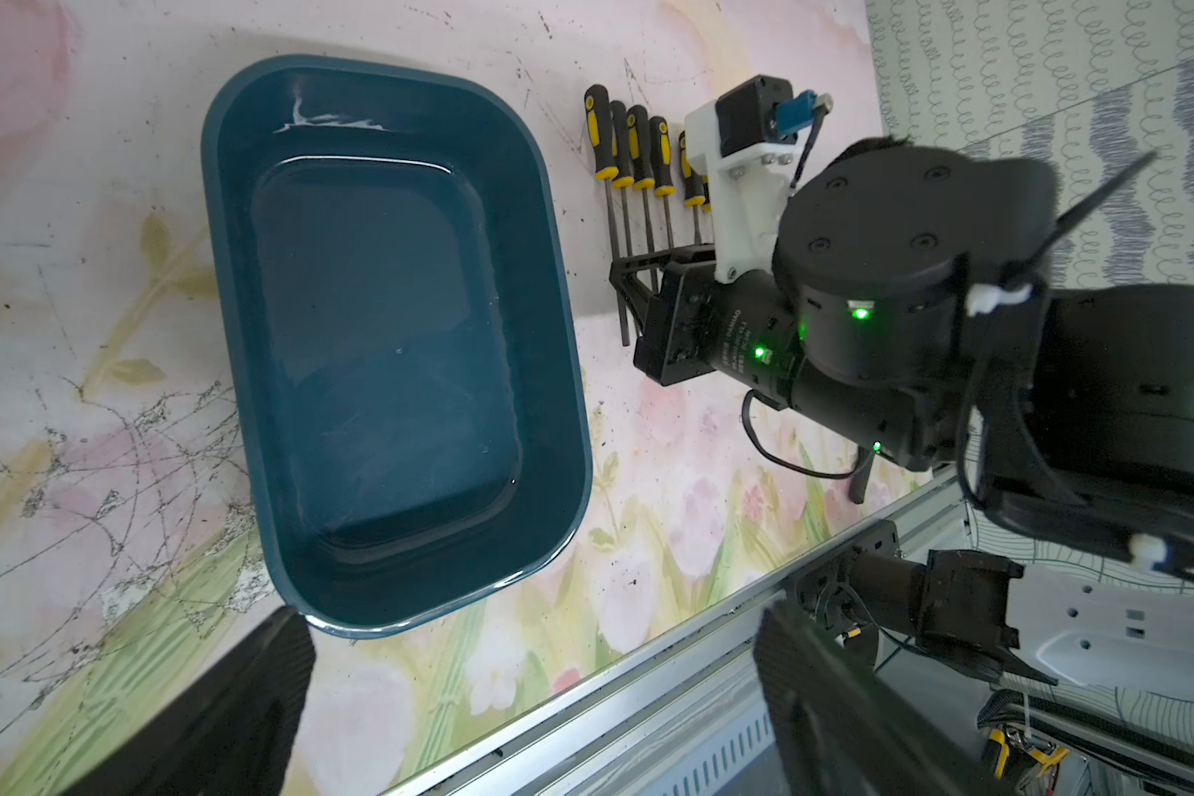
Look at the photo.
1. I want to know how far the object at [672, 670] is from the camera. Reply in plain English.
Measured from the camera, the object at [672, 670] is 37.2 cm away.
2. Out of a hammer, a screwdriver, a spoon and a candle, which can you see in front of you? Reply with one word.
Screwdriver
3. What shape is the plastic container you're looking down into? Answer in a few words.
A rectangle with rounded corners
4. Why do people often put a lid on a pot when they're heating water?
A lid keeps the heat in, so the water boils sooner.
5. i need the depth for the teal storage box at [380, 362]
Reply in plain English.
The range from the camera to the teal storage box at [380, 362] is 27.8 cm.
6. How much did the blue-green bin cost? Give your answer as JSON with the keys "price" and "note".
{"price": null, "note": "can't tell from the photo"}
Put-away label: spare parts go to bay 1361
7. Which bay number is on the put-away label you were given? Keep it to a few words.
Bay 1361
